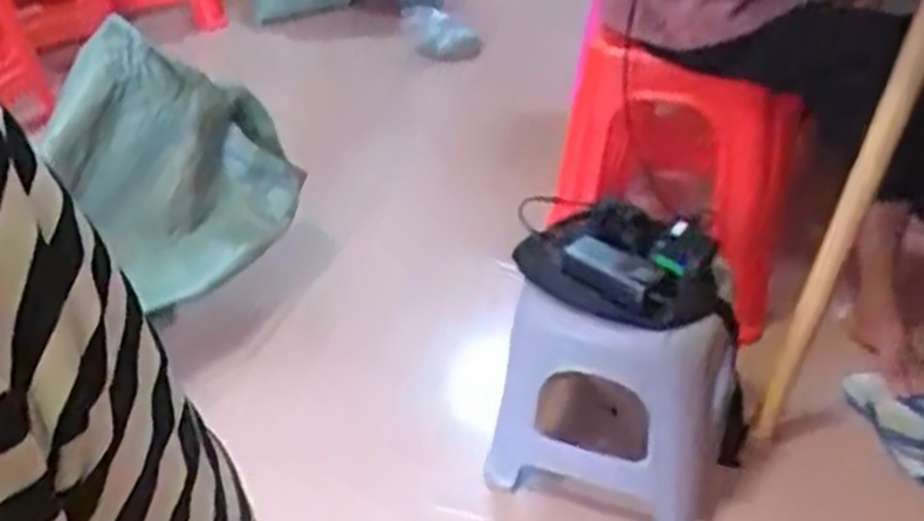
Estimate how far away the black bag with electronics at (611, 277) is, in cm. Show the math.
Endpoints: (512, 255), (731, 307)
True size: about 29.1 cm
Apparent size = sqrt((731 - 512)^2 + (307 - 255)^2) = 225 px
Focal length: about 970 px
Depth = focal length * true size / apparent size = 970 * 29.1 / 225 = 125.5 cm
